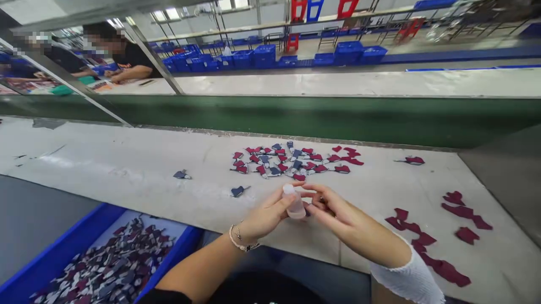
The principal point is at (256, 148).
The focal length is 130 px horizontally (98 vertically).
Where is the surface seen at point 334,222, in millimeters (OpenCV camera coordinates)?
(105, 132, 178)

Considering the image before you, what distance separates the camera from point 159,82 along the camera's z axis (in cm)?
115.2

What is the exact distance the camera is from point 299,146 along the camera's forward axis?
468mm

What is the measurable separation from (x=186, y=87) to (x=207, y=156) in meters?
0.873

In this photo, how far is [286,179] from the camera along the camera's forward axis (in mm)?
391

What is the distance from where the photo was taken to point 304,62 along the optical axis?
9.188 feet

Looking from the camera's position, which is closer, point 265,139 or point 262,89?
point 265,139

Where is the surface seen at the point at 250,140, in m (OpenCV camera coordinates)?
(-0.022, -0.041, 0.519)

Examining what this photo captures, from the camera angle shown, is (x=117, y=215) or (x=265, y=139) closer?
(x=265, y=139)

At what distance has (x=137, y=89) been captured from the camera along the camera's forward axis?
46.04 inches

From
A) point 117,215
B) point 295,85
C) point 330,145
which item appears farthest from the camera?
point 295,85

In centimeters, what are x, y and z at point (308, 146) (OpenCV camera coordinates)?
(18.7, -1.0, 46.8)

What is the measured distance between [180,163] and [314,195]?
47.2 centimetres

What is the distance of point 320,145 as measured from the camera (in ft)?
1.545

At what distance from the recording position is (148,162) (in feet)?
1.736

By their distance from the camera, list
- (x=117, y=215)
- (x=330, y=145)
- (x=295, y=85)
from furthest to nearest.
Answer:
(x=295, y=85) > (x=117, y=215) > (x=330, y=145)

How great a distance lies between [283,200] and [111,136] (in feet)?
3.016

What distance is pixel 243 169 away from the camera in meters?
0.421

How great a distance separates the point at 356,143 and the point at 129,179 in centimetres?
84.7

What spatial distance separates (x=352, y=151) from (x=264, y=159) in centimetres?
29.5

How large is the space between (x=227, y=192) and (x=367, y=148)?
0.496m

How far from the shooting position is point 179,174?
44.8 centimetres

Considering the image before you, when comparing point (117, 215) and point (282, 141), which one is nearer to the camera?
point (282, 141)
